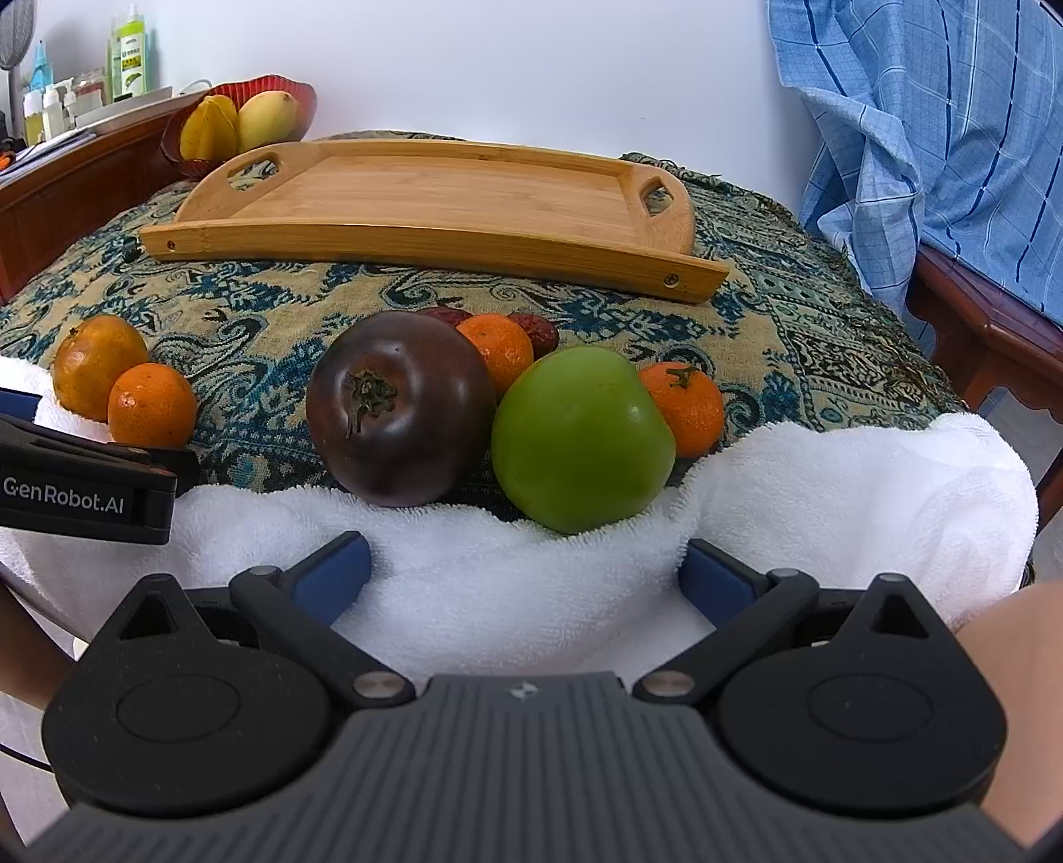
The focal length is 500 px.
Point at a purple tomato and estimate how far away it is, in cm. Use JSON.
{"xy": [399, 409], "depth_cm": 14.4}
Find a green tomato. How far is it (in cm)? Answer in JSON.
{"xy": [582, 439], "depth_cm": 13.6}
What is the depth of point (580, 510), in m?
0.141
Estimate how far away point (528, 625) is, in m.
0.121
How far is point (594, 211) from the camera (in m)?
0.340
